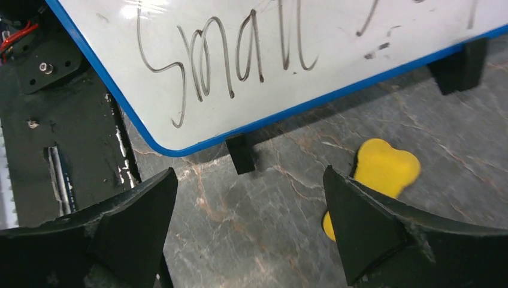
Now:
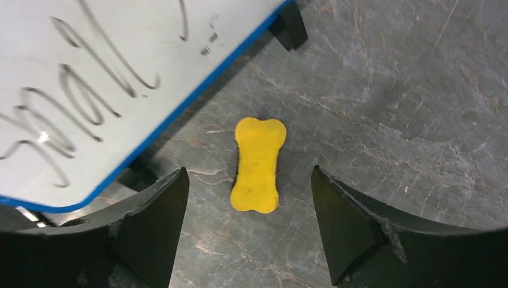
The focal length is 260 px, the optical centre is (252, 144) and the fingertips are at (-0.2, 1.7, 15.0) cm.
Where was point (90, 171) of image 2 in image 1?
[203, 123]
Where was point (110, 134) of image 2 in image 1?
[243, 95]
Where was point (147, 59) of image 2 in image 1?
[317, 39]
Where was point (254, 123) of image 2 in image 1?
[384, 148]
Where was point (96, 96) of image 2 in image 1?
[256, 52]
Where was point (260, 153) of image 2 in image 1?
[379, 183]
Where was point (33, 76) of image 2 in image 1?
[226, 10]
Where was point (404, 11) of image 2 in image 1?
out of view
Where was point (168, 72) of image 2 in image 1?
[326, 60]
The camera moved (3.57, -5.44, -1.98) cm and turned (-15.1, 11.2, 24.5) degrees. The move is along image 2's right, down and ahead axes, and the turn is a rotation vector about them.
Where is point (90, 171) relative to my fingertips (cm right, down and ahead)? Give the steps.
Same point in image 1: (203, 123)
Lens distortion: small
Without the rotation = (203, 123) rotated by (15.1, -11.2, -24.5) degrees = (125, 86)
Shift in y = 86 - 171 = -85 px
Pixels from centre = 86 - 144 = -58 px
Depth = (focal length * move down - pixels from centre * move ahead) / shift = (260 * (-5.44) - (-58) * (-1.98)) / (-85) = (-1414.4 - 114.84) / (-85) = -1529.24 / (-85) = 18.0 cm
Right of the camera: about -11.4 cm
Down from the camera: about 1.9 cm
Offset = (right, down, depth) - fingertips = (-11.4, 1.9, 18.0) - (-0.2, 1.7, 15.0) = (-11.2, 0.2, 3.0) cm
Between the fingers? no
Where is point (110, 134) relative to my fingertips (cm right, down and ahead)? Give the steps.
Same point in image 1: (243, 95)
Lens distortion: small
Without the rotation = (243, 95) rotated by (15.1, -11.2, -24.5) degrees = (151, 38)
Shift in y = 38 - 134 = -96 px
Pixels from centre = 38 - 144 = -106 px
Depth = (focal length * move down - pixels from centre * move ahead) / shift = (260 * (-5.44) - (-106) * (-1.98)) / (-96) = (-1414.4 - 209.88) / (-96) = -1624.28 / (-96) = 16.9 cm
Right of the camera = (x - centre x) * depth / focal length = (110 - 252) * 16.9 / 260 = -9.2 cm
Down from the camera = (y - centre y) * depth / focal length = (134 - 144) * 16.9 / 260 = -0.7 cm
Offset = (right, down, depth) - fingertips = (-9.2, -0.7, 16.9) - (-0.2, 1.7, 15.0) = (-9.0, -2.4, 1.9) cm
Between the fingers? no
